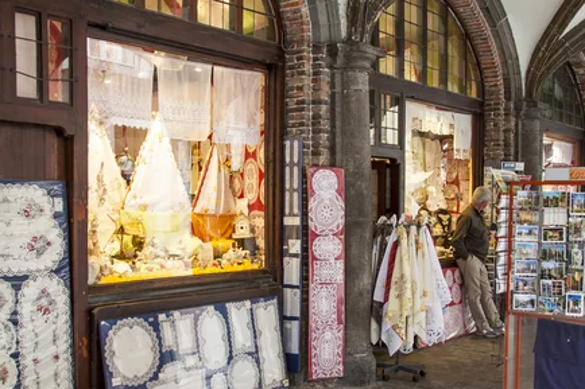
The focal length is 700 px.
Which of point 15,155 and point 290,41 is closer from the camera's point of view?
point 15,155

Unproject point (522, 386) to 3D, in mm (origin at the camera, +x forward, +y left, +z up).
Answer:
(6134, -2034, -1705)

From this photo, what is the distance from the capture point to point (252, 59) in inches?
270

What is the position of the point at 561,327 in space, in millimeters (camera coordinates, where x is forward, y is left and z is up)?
(5588, -2162, -1072)

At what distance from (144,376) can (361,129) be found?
3165mm

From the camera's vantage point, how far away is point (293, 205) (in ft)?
22.4

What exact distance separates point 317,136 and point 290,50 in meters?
0.91

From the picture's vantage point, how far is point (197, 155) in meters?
6.74

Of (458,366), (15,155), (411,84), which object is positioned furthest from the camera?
(411,84)

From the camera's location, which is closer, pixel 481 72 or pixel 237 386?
pixel 237 386

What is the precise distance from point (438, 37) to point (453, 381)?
193 inches

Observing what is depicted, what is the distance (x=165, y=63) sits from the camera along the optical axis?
6281mm

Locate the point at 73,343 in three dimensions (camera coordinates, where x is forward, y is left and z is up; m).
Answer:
(5.27, 1.65, -1.13)

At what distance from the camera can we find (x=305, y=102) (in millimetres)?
6948

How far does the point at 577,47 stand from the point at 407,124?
3.32 metres

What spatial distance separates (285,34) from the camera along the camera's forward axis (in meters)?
7.09

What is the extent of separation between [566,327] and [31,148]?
4.33 metres

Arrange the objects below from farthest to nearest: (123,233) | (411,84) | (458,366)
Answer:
(411,84), (458,366), (123,233)

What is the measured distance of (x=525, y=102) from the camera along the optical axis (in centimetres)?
1061

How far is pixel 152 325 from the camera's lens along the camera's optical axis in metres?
5.70

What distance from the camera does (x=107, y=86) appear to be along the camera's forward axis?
229 inches

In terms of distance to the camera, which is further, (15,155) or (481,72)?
(481,72)

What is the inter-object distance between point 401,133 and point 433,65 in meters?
1.37
